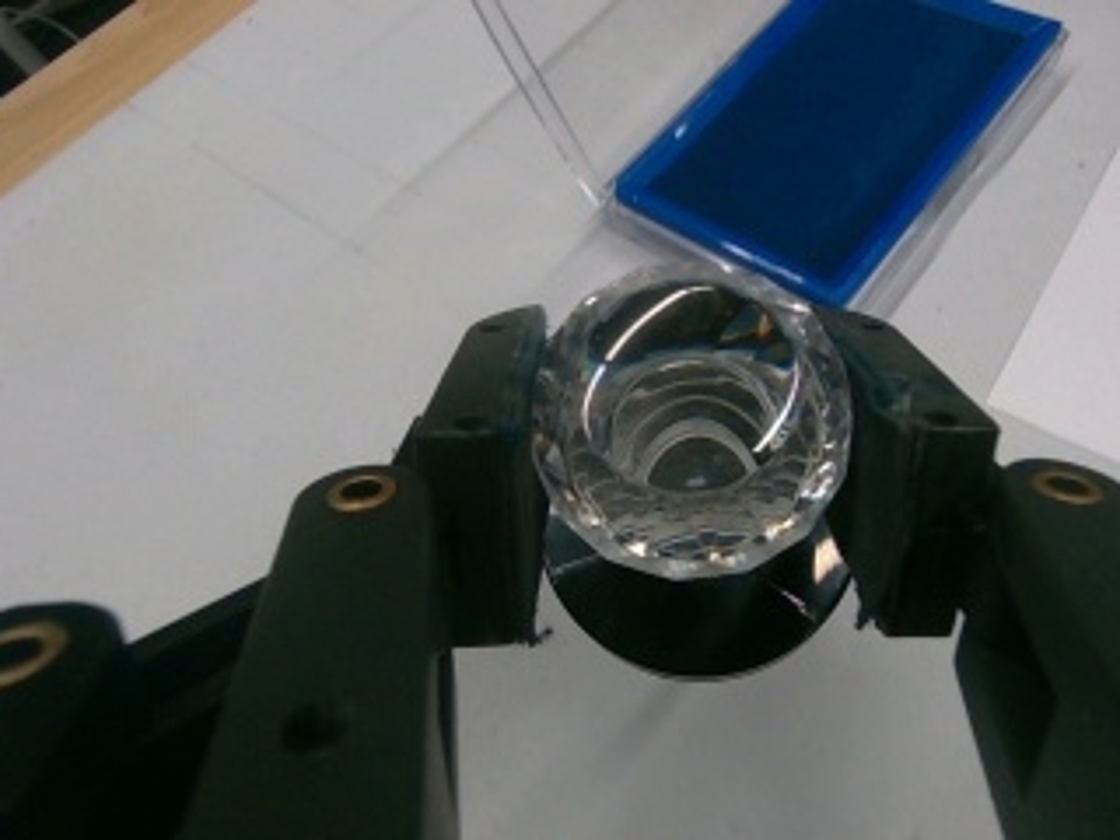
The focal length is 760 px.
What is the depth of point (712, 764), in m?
0.173
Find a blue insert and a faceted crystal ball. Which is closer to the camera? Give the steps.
Blue insert: pixel (792, 169), depth: about 23.0 cm
Faceted crystal ball: pixel (691, 393), depth: about 10.1 cm
Comparison: 10.1 < 23.0
Closer: faceted crystal ball
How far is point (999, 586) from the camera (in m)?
0.075
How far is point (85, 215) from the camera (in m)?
0.290
